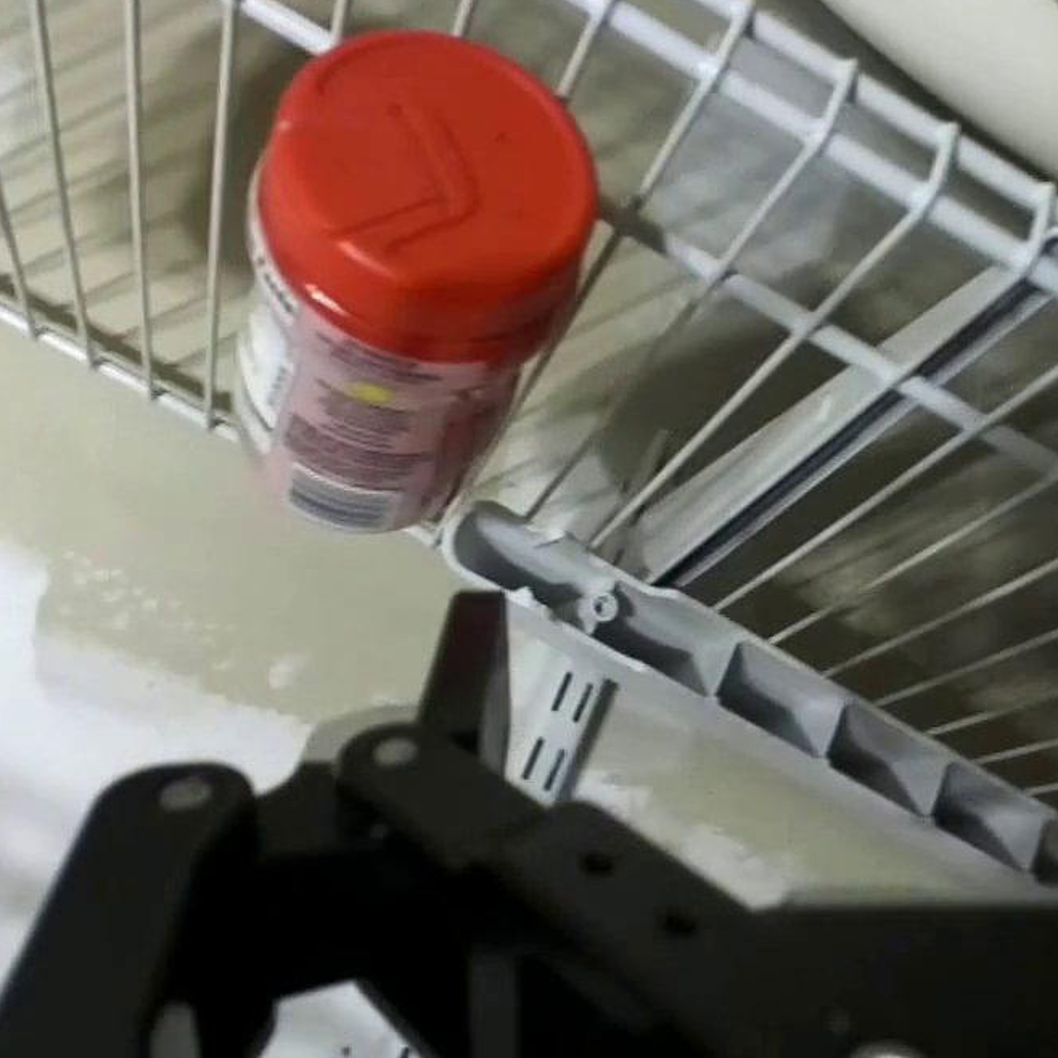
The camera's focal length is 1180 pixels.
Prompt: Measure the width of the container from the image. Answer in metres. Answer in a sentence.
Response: The real width of the container is roughly 0.064 m.

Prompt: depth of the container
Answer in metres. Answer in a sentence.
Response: As far as I can tell, the container is 0.219 m from the camera.

